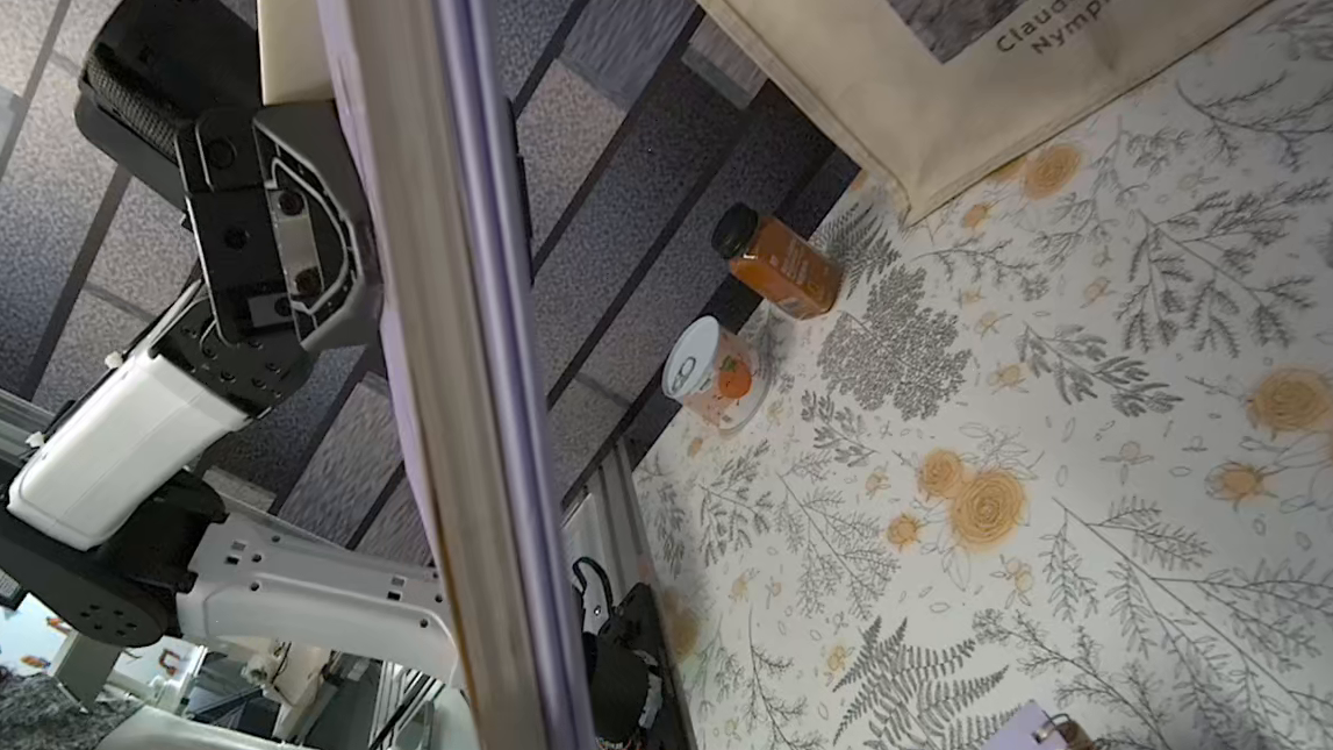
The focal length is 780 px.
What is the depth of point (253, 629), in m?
0.486
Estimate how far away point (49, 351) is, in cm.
74.4
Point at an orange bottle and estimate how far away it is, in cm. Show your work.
Pixel: (783, 269)
Endpoints: (719, 221), (833, 303)
Apparent span = sqrt((833 - 719)^2 + (303 - 221)^2) = 140 px
Real span ≈ 11.4 cm
Distance from the camera = focal length * real span / apparent span = 780 * 11.4 / 140 = 63.5 cm
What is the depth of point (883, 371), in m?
0.553
